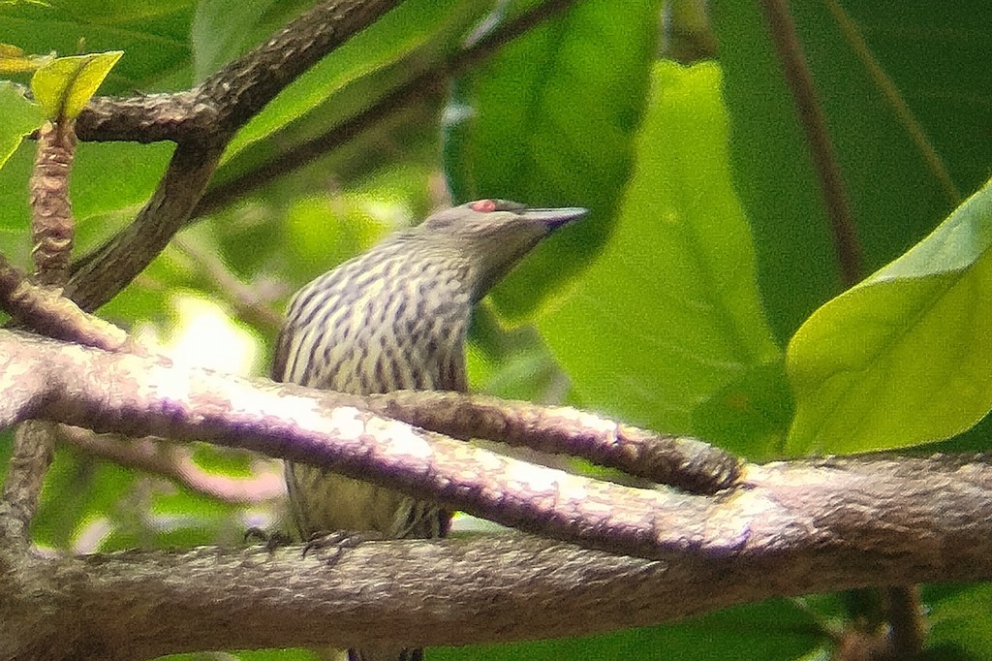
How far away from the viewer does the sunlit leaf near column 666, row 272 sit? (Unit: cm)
Roughly 75.4 cm

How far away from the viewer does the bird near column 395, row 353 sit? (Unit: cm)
Roughly 74.3 cm

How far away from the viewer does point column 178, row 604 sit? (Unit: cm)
Roughly 52.6 cm

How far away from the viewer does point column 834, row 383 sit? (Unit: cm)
Roughly 55.2 cm

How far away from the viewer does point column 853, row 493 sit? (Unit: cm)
Roughly 52.0 cm

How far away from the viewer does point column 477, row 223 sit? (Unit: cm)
Roughly 75.6 cm

